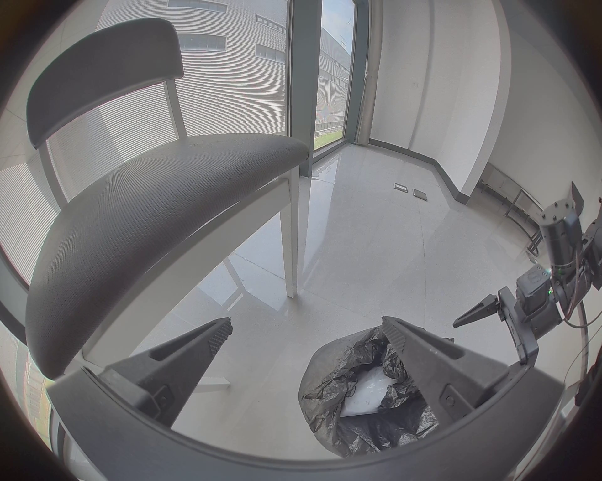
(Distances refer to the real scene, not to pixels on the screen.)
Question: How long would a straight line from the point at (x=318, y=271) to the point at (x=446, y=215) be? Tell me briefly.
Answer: I'd say 1.080 m.

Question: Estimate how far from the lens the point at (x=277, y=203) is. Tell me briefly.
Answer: The depth is 0.224 m.

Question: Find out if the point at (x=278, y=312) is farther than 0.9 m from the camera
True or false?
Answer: False

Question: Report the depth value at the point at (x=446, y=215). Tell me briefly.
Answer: Roughly 0.913 m from the viewpoint.

